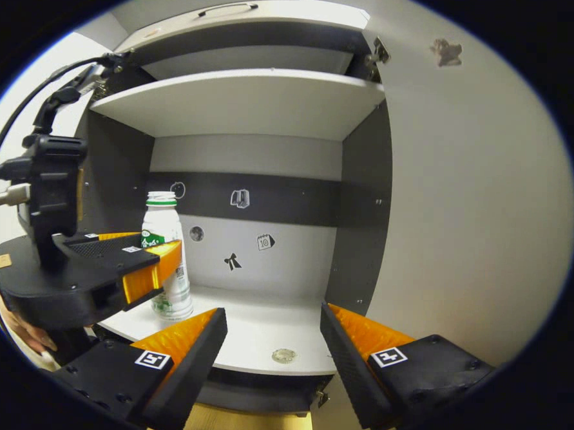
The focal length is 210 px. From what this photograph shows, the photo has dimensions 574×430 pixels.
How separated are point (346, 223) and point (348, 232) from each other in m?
0.03

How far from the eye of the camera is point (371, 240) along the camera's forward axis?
10.18 inches

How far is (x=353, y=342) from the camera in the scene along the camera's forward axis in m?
0.09

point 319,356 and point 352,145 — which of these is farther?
point 352,145

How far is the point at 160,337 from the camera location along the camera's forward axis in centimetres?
8.1

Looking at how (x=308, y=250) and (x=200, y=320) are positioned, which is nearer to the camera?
(x=200, y=320)

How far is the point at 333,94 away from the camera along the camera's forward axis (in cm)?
24.3

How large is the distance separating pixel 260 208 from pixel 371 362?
1.301 feet

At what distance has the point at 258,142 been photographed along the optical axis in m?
0.43

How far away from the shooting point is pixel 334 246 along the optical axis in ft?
1.47

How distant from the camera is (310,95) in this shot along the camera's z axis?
0.25 metres

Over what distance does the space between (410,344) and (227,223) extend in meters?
0.42

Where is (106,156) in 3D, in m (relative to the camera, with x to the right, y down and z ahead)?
(-0.355, -0.138, 0.277)

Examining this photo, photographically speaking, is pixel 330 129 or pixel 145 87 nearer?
pixel 145 87

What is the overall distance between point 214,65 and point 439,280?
564mm

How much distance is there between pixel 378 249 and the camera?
0.23 meters

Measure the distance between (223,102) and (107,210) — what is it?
0.33 m

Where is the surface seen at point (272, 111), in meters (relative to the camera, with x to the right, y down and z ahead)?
(-0.022, -0.204, 0.315)

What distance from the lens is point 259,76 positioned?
20.9 centimetres

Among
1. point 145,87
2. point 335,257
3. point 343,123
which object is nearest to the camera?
point 145,87

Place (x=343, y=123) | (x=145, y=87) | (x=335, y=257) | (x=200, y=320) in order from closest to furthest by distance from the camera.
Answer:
(x=200, y=320) < (x=145, y=87) < (x=343, y=123) < (x=335, y=257)

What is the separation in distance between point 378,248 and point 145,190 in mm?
521

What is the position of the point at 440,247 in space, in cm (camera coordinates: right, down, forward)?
(10.5, 2.4, 11.1)
